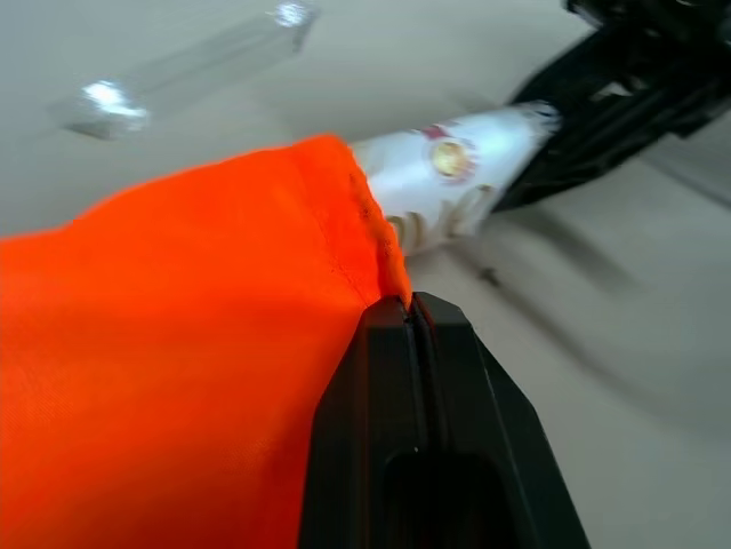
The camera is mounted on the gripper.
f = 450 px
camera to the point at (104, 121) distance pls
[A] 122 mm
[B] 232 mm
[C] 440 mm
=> B
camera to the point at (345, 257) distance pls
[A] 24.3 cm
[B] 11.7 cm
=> B
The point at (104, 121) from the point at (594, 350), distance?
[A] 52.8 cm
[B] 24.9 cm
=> B
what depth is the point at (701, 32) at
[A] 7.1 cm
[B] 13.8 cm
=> B
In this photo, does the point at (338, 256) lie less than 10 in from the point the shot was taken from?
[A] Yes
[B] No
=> A
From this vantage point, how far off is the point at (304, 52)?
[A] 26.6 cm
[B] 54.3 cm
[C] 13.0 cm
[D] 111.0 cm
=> A
